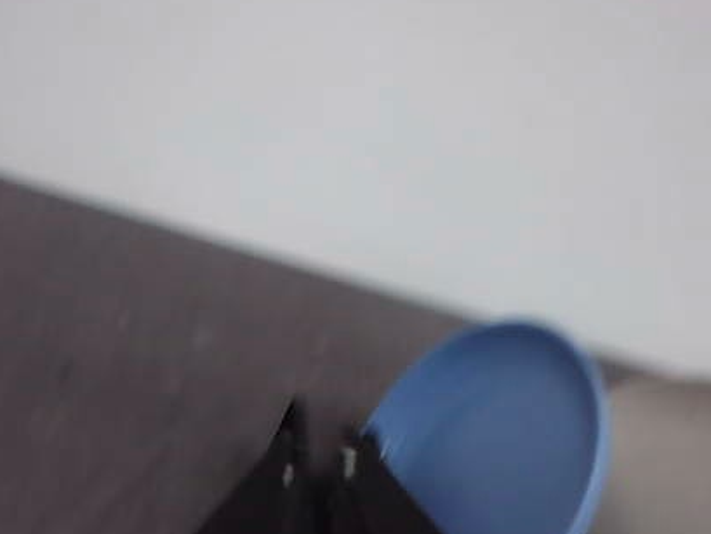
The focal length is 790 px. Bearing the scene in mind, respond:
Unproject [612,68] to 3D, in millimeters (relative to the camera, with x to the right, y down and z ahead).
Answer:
(238, -184, 749)

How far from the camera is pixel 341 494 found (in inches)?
4.14

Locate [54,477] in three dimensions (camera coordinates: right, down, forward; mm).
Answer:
(-181, 127, 469)

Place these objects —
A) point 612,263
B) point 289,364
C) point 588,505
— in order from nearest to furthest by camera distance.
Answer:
point 588,505
point 289,364
point 612,263

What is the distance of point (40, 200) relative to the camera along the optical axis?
0.752m

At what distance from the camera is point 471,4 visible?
0.708 m

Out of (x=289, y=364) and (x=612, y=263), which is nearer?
(x=289, y=364)

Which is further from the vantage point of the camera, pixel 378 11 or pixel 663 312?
pixel 663 312

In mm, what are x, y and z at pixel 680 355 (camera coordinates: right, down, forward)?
(370, 101, 923)

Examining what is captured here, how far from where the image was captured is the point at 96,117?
74.2cm

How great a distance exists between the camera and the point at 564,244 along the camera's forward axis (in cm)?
84.2

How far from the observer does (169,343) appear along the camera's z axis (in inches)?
24.77

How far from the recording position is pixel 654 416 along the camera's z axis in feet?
1.771

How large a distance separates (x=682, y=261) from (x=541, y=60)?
0.281 m

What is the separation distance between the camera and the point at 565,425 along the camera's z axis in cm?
42.8

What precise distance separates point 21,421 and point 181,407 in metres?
0.113

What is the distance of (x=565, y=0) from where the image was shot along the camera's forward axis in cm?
71.4

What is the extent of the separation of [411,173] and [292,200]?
0.122 metres

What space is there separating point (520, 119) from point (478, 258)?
0.156 meters

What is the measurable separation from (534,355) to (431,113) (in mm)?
354

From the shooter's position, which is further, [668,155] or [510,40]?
[668,155]

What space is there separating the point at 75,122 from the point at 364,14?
291 millimetres

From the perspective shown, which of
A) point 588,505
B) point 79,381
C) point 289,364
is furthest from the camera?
point 289,364
